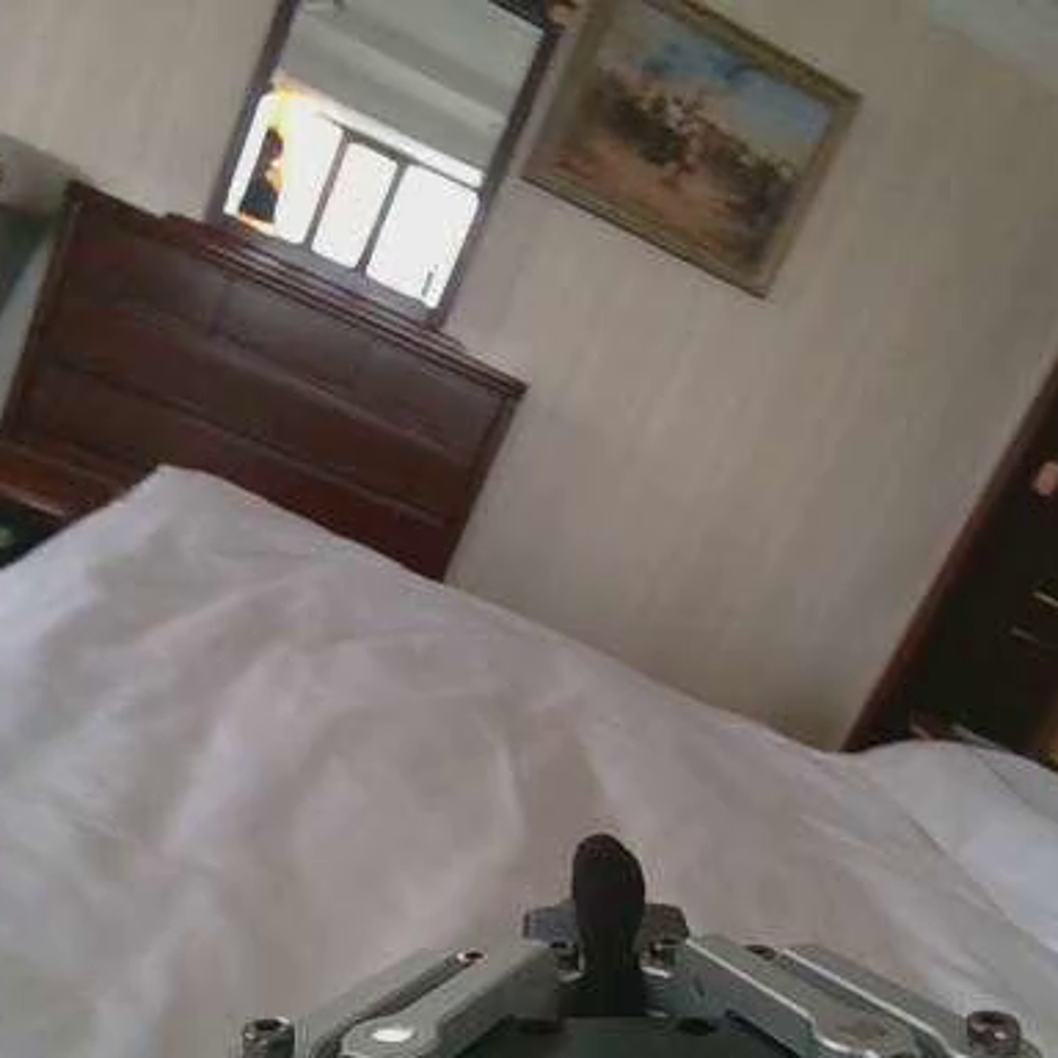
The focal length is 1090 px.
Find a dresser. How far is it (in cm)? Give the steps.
Pixel: (185, 351)
Edges: (38, 313), (491, 460)
Apparent span = sqrt((491 - 38)^2 + (460 - 313)^2) = 476 px
Real span: about 113.8 cm
Depth = focal length * real span / apparent span = 1090 * 113.8 / 476 = 260.6 cm
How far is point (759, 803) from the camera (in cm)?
106.7
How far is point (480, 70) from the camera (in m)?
2.92
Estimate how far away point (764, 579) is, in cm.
354.3
